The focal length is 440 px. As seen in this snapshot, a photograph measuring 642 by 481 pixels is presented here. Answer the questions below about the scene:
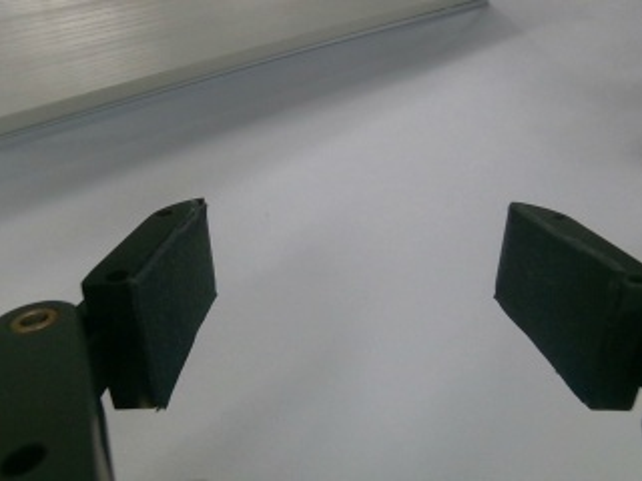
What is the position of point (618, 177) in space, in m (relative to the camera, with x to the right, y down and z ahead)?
(0.202, -0.043, 0.290)

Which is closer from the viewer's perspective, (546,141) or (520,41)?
(546,141)

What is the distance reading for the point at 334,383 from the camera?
0.585 feet

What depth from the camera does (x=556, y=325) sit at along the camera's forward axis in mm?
88

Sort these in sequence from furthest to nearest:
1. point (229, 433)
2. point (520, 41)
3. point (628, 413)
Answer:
1. point (520, 41)
2. point (628, 413)
3. point (229, 433)

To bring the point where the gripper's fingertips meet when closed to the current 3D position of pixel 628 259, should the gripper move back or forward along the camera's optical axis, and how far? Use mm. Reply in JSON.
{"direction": "back", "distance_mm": 29}

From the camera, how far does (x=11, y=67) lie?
0.212 meters

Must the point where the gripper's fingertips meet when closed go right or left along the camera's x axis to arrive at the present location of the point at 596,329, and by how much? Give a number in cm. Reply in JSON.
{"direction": "right", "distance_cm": 4.4}

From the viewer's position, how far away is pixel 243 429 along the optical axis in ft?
0.533

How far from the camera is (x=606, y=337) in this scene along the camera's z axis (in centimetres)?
7.6

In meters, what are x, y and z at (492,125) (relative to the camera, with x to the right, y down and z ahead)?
(0.115, -0.077, 0.290)

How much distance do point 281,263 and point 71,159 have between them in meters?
0.113

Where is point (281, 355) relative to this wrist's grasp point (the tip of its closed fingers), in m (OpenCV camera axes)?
(-0.022, 0.052, 0.072)

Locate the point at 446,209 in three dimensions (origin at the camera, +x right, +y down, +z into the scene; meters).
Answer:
(0.070, -0.017, 0.241)

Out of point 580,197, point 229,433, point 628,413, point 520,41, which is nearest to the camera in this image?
point 229,433

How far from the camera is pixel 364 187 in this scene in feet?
0.781

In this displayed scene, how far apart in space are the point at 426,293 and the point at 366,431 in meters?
0.072

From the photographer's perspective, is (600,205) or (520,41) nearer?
(600,205)

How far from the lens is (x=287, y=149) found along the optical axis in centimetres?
24.1

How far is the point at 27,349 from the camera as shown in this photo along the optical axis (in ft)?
0.208

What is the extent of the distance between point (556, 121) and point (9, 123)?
1.085 ft

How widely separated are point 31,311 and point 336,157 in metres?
0.191

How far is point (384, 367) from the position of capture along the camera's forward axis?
18.6cm

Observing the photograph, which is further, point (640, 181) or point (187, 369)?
point (640, 181)

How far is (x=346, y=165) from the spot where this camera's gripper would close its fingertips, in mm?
141

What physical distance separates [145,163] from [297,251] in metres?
0.088

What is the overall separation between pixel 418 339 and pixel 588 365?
0.119 meters
